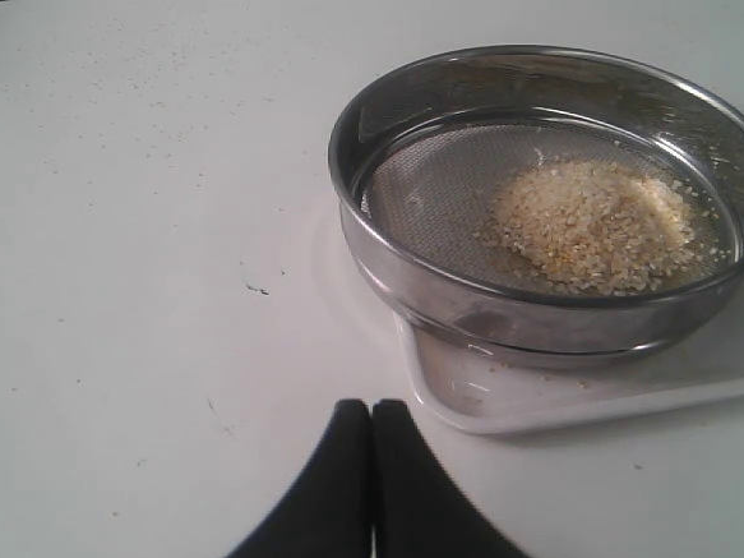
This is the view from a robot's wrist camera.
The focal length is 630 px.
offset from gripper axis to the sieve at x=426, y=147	right 3.9 centimeters; up 1.2 centimeters
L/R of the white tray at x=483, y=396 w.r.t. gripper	right
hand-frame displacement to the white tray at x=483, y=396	right 5.1 centimeters; down 7.0 centimeters; forward 13.4 centimeters
